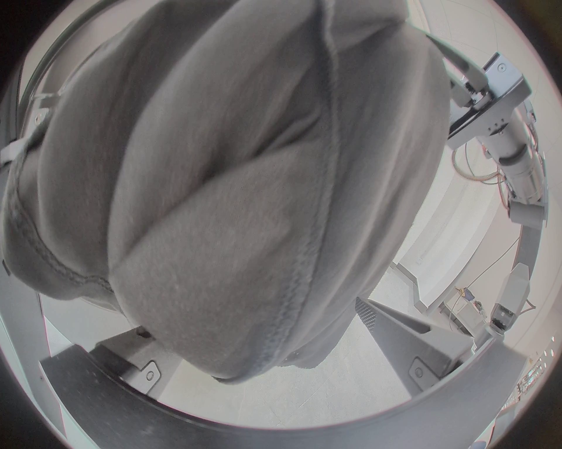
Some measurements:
- Please tell me the depth of pixel [412, 274] as seen from the camera. Roughly is fine.
- From the viewpoint of this photo, pixel [412, 274] is 184 centimetres away.
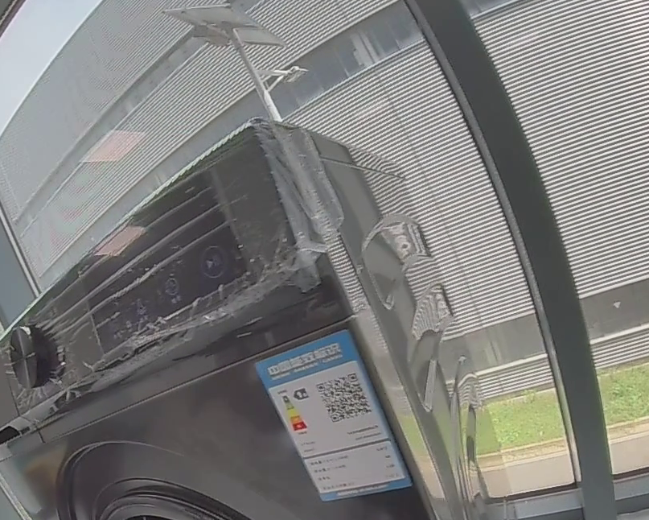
- Please tell me the depth of pixel [608, 393] as seen from the camera. Roughly is fine.
- From the viewpoint of this photo, pixel [608, 393] is 76 centimetres away.
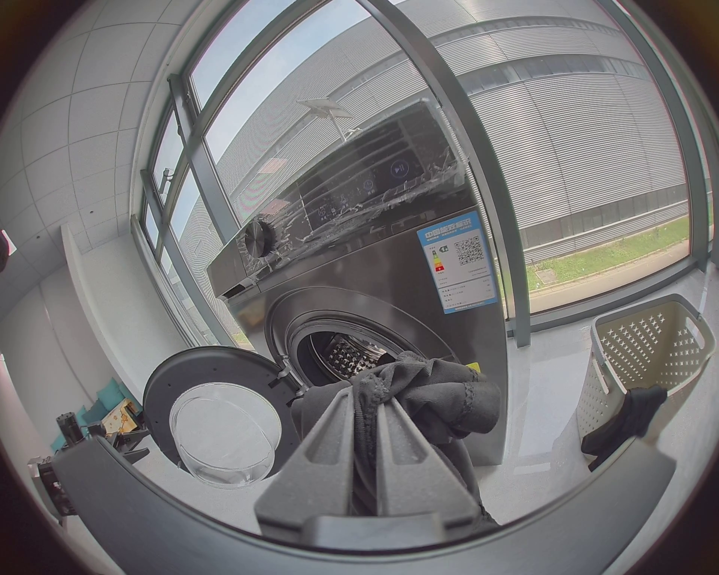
- Please tell me the depth of pixel [355, 192] as seen from the camera. Roughly is fine.
- From the viewpoint of this photo, pixel [355, 192] is 20 centimetres away.
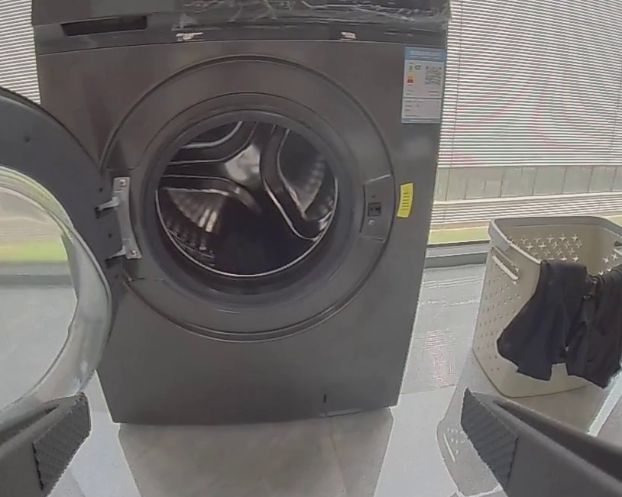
- Please tell me the depth of pixel [561, 67] as seen from the camera. Roughly is fine.
- From the viewpoint of this photo, pixel [561, 67] is 124 centimetres away.
